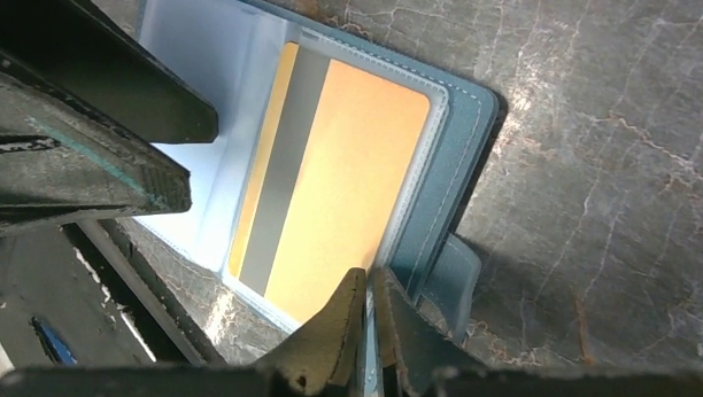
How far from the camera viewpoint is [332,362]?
78 millimetres

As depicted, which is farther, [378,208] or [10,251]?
[10,251]

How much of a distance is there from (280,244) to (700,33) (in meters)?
0.130

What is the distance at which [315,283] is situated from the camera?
0.163 m

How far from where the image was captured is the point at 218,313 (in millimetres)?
204

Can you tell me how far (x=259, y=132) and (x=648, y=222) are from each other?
120mm

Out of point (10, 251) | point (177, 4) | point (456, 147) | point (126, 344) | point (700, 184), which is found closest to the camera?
point (700, 184)

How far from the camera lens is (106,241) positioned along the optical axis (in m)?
0.258

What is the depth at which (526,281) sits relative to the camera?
0.426 feet

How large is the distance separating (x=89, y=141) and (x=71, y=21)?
0.048 meters

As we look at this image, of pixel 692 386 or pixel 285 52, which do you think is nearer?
pixel 692 386

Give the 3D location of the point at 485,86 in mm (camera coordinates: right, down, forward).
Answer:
(36, -30, 133)

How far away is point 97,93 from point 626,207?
0.526 feet

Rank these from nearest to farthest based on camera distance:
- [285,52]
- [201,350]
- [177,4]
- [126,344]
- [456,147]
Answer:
[456,147]
[285,52]
[177,4]
[201,350]
[126,344]

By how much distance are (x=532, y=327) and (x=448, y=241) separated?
32mm

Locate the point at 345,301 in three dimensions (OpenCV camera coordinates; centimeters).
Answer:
(-0.1, 2.3, 11.1)

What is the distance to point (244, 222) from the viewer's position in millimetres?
180

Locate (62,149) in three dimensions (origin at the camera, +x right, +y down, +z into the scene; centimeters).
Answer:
(-7.5, -1.3, 13.2)

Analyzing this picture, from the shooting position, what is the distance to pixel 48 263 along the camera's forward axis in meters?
0.279

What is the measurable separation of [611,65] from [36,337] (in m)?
0.318

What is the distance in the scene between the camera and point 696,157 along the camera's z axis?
0.106 m

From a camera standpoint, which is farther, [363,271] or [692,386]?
[363,271]

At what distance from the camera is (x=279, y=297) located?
0.567 feet
